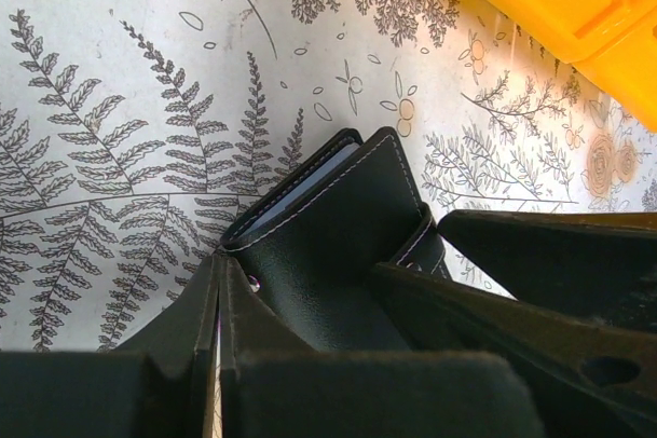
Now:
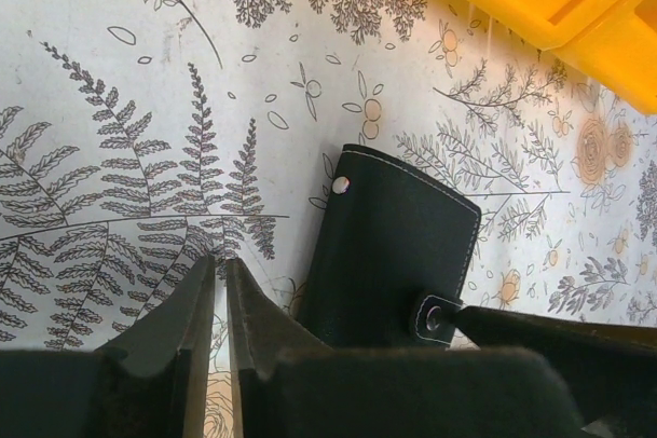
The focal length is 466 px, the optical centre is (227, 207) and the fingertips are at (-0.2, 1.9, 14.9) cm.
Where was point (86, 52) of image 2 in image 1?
[159, 33]
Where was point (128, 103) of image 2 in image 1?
[193, 84]
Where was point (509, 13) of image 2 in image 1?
[538, 25]
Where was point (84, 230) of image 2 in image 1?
[148, 200]
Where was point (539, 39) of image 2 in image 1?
[564, 52]
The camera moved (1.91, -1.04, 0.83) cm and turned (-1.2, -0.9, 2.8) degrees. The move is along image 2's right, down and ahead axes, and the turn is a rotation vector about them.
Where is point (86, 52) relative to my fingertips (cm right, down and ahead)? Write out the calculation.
Same point in image 1: (159, 33)
Lens distortion: small
Without the rotation = (159, 33) rotated by (1.2, 0.9, -2.8) degrees = (157, 26)
Parallax in x = 157 - 86 = 71 px
Pixels from centre = 157 - 227 = -70 px
Depth = (focal length × move right - pixels from centre × move ahead) / parallax = (466 × 1.91 - (-70) × 0.83) / 71 = (890.06 - (-58.1)) / 71 = 948.16 / 71 = 13.4 cm
Right of the camera = (x - centre x) × depth / focal length = (86 - 227) × 13.4 / 466 = -4.1 cm
Down from the camera = (y - centre y) × depth / focal length = (52 - 207) × 13.4 / 466 = -4.5 cm
Offset = (right, down, depth) - fingertips = (-4.1, -4.5, 13.4) - (-0.2, 1.9, 14.9) = (-3.9, -6.4, -1.5) cm
Would the fingertips close on that exact spot? no
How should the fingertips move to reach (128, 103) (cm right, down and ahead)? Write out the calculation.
Same point in image 1: (193, 84)
Lens distortion: small
Without the rotation = (193, 84) rotated by (1.2, 0.9, -2.8) degrees = (194, 75)
Parallax in x = 194 - 128 = 66 px
Pixels from centre = 194 - 227 = -33 px
Depth = (focal length × move right - pixels from centre × move ahead) / parallax = (466 × 1.91 - (-33) × 0.83) / 66 = (890.06 - (-27.39)) / 66 = 917.45 / 66 = 13.9 cm
Right of the camera = (x - centre x) × depth / focal length = (128 - 227) × 13.9 / 466 = -3.0 cm
Down from the camera = (y - centre y) × depth / focal length = (103 - 207) × 13.9 / 466 = -3.1 cm
Offset = (right, down, depth) - fingertips = (-3.0, -3.1, 13.9) - (-0.2, 1.9, 14.9) = (-2.8, -5.0, -1.0) cm
Would the fingertips close on that exact spot? no
